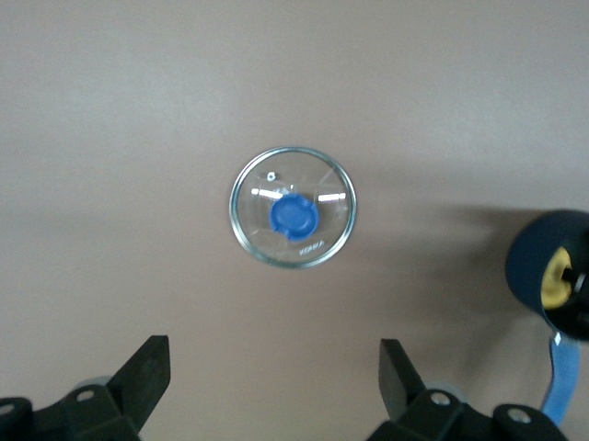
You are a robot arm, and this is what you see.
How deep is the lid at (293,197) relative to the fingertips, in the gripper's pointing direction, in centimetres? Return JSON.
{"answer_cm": 28.7}
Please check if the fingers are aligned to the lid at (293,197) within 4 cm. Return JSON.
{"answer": false}
